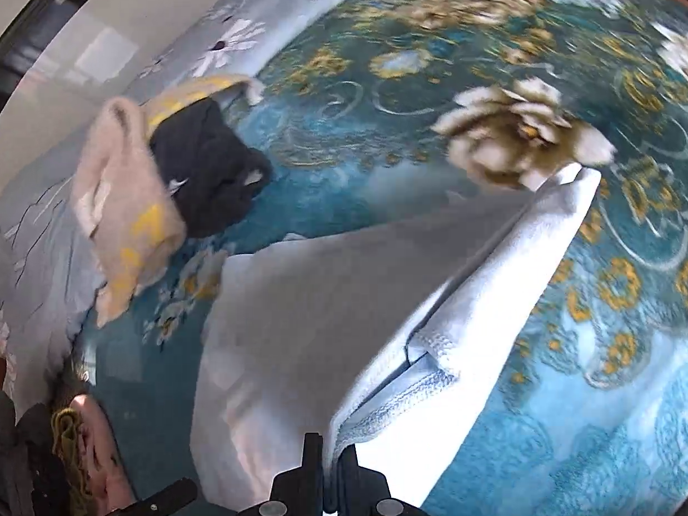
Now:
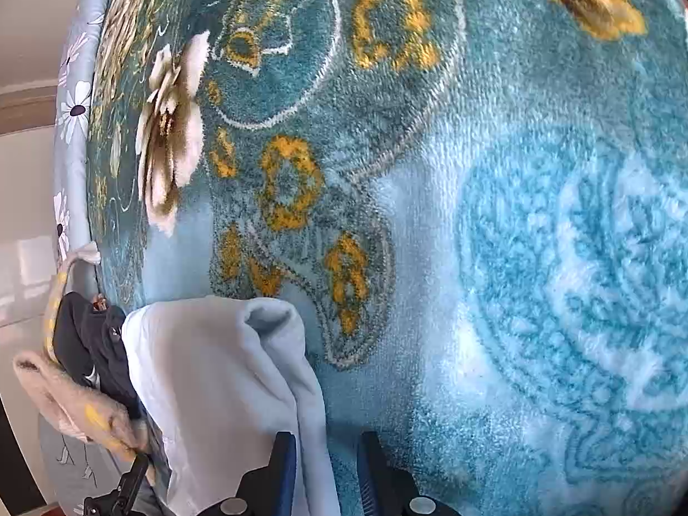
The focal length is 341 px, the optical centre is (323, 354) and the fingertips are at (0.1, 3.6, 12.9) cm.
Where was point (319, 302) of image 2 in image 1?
[599, 347]
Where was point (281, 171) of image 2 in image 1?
[621, 276]
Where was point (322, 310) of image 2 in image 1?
[599, 352]
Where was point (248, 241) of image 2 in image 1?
[576, 279]
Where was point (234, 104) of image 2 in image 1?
[615, 214]
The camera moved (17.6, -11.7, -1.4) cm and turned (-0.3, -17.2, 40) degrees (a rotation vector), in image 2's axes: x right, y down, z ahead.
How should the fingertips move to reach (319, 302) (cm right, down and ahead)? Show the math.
Match in image 1: (599, 347)
Lens distortion: too large to triangulate
Estimated depth ≈ 12.5 cm
Right of the camera = (x - centre x) × depth / focal length = (319 - 323) × 12.5 / 341 = -0.1 cm
Down from the camera = (y - centre y) × depth / focal length = (302 - 354) × 12.5 / 341 = -1.9 cm
From the fingertips = (right, down, depth) - fingertips = (-0.1, -1.9, 12.5) - (0.1, 3.6, 12.9) = (-0.2, -5.5, -0.4) cm
Would closing now pinch that exact spot? no
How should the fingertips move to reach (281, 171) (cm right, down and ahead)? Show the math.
Match in image 1: (621, 276)
Lens distortion: too large to triangulate
Estimated depth ≈ 12.0 cm
Right of the camera ≈ -1.6 cm
Down from the camera ≈ -7.2 cm
From the fingertips = (right, down, depth) - fingertips = (-1.6, -7.2, 12.0) - (0.1, 3.6, 12.9) = (-1.7, -10.8, -0.9) cm
Would closing now pinch that exact spot? no
